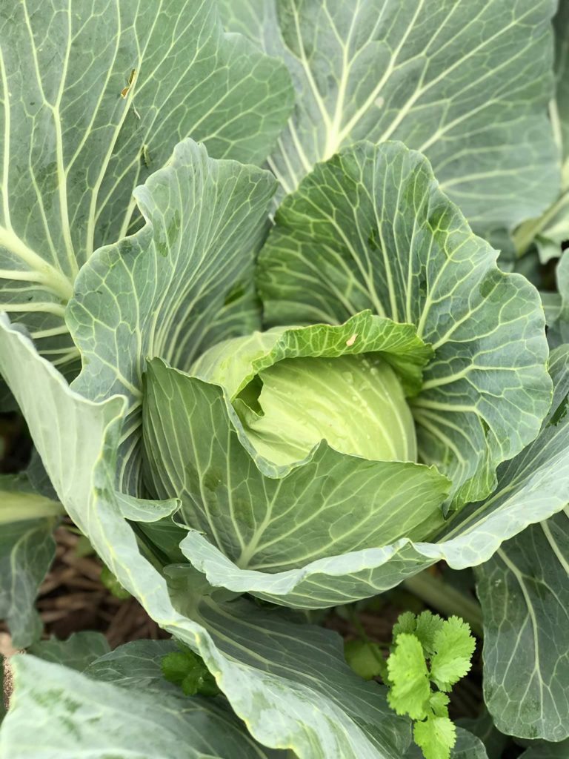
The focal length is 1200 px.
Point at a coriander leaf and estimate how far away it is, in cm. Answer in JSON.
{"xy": [408, 677], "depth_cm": 66.8}
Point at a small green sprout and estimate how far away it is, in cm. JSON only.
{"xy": [189, 672], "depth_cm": 68.3}
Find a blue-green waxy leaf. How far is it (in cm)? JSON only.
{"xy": [421, 285], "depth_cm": 75.2}
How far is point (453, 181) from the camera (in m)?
0.894
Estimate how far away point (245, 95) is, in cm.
79.4
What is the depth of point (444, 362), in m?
0.762
